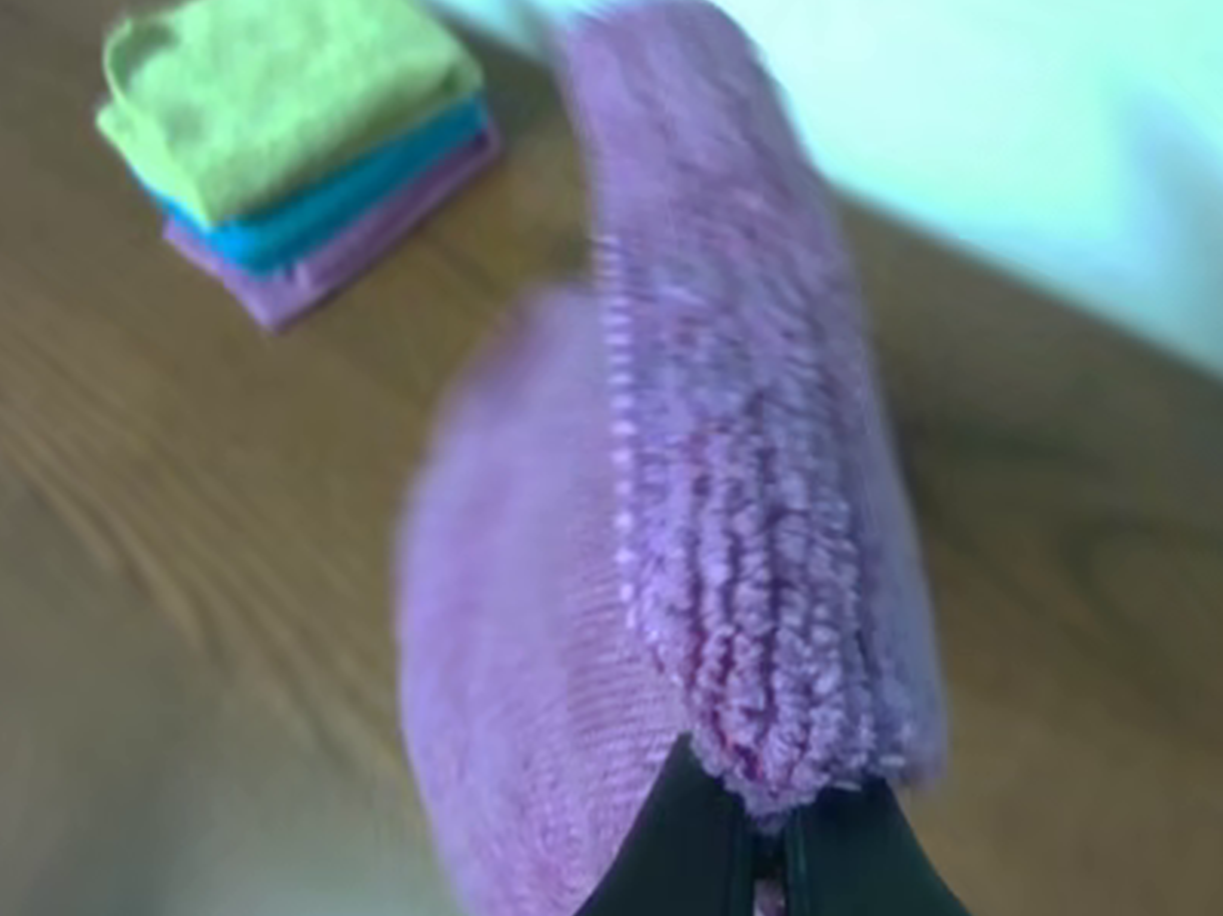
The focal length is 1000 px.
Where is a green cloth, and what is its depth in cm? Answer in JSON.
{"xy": [268, 78], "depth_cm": 45.8}
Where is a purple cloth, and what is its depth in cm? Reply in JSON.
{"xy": [277, 295], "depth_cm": 49.6}
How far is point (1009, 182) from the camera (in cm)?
45.4
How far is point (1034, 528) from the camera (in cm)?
42.1
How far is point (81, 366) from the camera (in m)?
0.512
